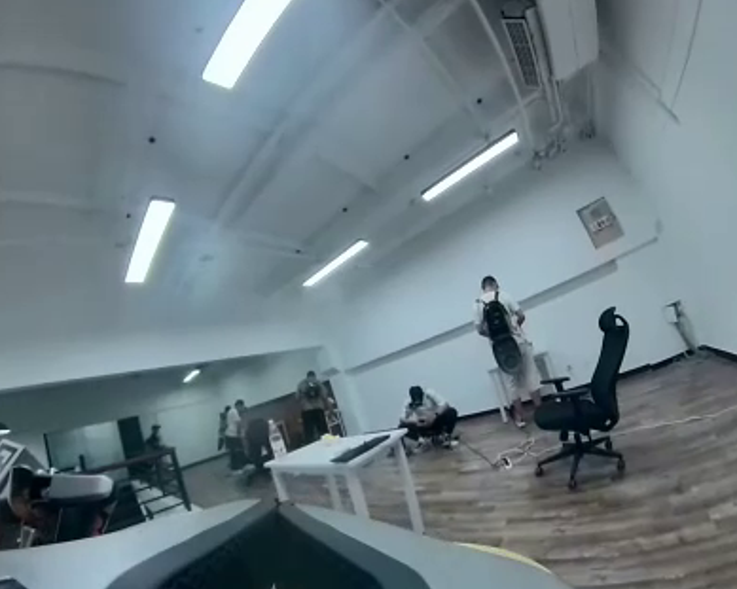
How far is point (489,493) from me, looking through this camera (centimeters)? ~224 centimetres.
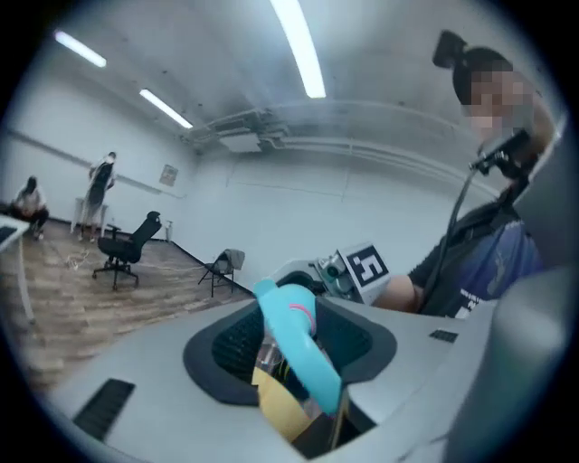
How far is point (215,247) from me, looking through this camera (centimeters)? ~339 centimetres.
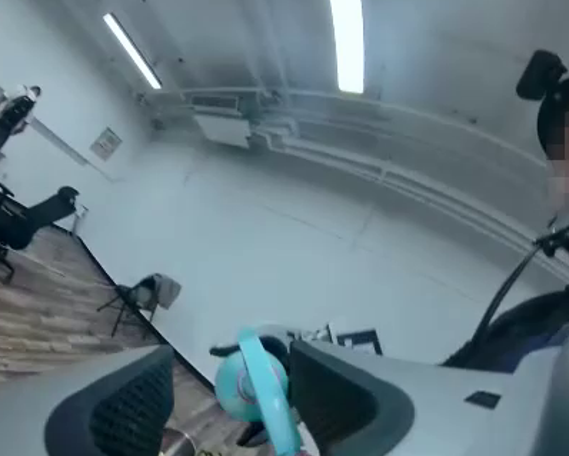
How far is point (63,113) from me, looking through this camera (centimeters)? ~256 centimetres.
